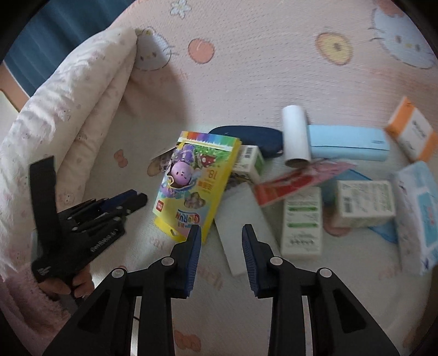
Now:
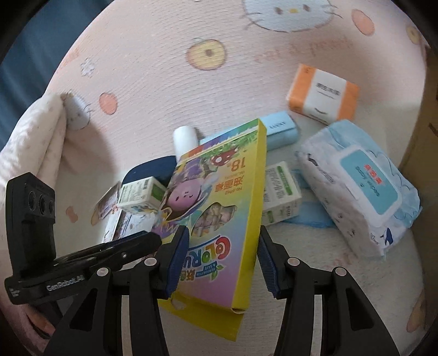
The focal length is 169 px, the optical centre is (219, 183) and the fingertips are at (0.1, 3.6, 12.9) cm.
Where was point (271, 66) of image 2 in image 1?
[381, 84]
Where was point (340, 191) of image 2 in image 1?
[413, 220]
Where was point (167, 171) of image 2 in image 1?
[271, 144]
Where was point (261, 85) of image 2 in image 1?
[369, 97]
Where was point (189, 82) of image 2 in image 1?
[312, 66]
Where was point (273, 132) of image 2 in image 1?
[372, 147]
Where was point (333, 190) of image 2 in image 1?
[410, 217]
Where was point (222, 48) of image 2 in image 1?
[348, 47]
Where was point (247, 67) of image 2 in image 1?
[364, 76]
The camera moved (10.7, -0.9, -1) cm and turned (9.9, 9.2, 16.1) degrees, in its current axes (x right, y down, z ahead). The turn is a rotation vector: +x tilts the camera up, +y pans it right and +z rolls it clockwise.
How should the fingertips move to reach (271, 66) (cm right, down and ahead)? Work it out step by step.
Match in image 1: (381, 84)
Lens distortion: too large to triangulate
Estimated depth ≈ 21.9 cm
Right of the camera ≈ 8.6 cm
Down from the camera ≈ -19.4 cm
Offset = (right, down, depth) − fingertips = (8.6, -19.4, 21.9) − (0.1, 3.6, 12.9) = (8.5, -23.0, 9.0) cm
If I closed now, would that point be between the fingertips? no
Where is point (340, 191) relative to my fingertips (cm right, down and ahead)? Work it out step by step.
Match in image 1: (413, 220)
Lens distortion: too large to triangulate
Estimated depth ≈ 13.5 cm
Right of the camera ≈ 12.0 cm
Down from the camera ≈ 0.8 cm
Offset = (right, down, depth) − fingertips = (12.0, 0.8, 13.5) − (0.1, 3.6, 12.9) = (11.9, -2.8, 0.6) cm
If I closed now, would that point be between the fingertips? no
